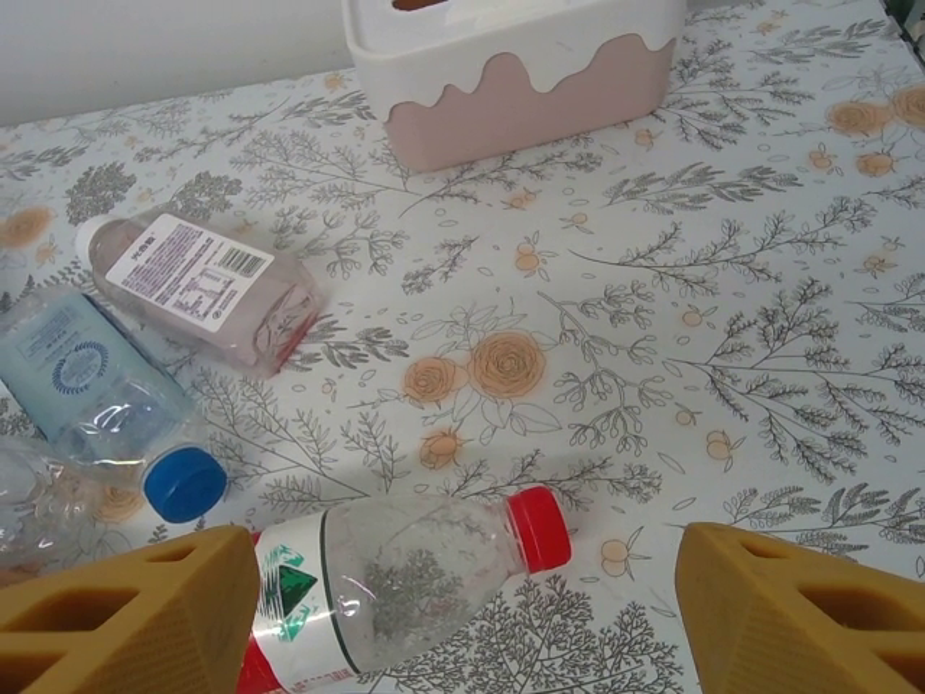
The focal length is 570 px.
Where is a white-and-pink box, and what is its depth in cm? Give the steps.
Pixel: (470, 80)
Edge pixels: (362, 85), (667, 85)
Size in pixels = 667 - 362 = 305 px
Real size ≈ 18.2 cm
Distance = focal length · real size / size in pixels = 570 · 18.2 / 305 = 34.0 cm
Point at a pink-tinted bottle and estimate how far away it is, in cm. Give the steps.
Pixel: (233, 300)
Edge pixels: (168, 336), (217, 231)
Size in pixels = √((217 - 168)² + (336 - 231)²) = 116 px
Real size ≈ 6.5 cm
Distance = focal length · real size / size in pixels = 570 · 6.5 / 116 = 31.9 cm
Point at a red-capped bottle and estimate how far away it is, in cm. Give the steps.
Pixel: (370, 579)
Edge pixels: (369, 499), (415, 654)
Size in pixels = √((415 - 369)² + (654 - 499)²) = 162 px
Real size ≈ 6.4 cm
Distance = focal length · real size / size in pixels = 570 · 6.4 / 162 = 22.5 cm
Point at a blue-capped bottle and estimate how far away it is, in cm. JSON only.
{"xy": [110, 411], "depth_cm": 26.3}
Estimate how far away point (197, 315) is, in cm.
29.5
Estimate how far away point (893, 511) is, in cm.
23.1
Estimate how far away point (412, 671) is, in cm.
23.4
